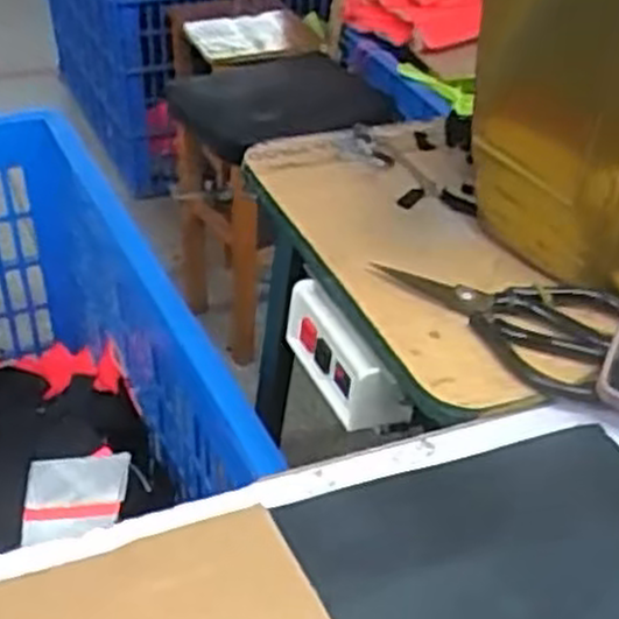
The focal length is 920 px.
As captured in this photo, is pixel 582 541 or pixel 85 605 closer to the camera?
pixel 85 605

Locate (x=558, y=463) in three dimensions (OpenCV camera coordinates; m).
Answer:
(0.132, 0.082, 0.482)

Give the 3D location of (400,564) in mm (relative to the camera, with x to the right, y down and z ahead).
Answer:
(44, 122, 428)

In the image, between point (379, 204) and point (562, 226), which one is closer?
point (562, 226)

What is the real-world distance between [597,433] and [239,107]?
105.7 cm

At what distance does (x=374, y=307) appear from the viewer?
1.902ft

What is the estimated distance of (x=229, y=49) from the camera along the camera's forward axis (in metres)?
1.67

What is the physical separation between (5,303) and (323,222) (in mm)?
706

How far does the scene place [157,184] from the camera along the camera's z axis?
210.0cm

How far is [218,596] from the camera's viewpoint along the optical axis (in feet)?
1.26

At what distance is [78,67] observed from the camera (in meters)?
2.18

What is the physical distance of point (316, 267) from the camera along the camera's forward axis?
626 mm

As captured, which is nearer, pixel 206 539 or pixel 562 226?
pixel 206 539

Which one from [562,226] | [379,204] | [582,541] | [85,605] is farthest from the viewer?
[379,204]

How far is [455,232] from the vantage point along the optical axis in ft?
2.17

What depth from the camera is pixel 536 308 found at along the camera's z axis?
57.3 centimetres

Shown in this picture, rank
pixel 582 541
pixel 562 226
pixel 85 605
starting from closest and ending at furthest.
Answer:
pixel 85 605, pixel 582 541, pixel 562 226

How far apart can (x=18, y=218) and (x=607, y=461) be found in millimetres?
895

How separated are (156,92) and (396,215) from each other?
131.5cm

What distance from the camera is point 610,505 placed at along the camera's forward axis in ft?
1.50

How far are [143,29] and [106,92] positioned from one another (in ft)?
0.73

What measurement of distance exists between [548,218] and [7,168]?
2.503 ft

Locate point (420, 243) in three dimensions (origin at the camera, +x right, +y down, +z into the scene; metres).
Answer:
(0.076, -0.044, 0.647)
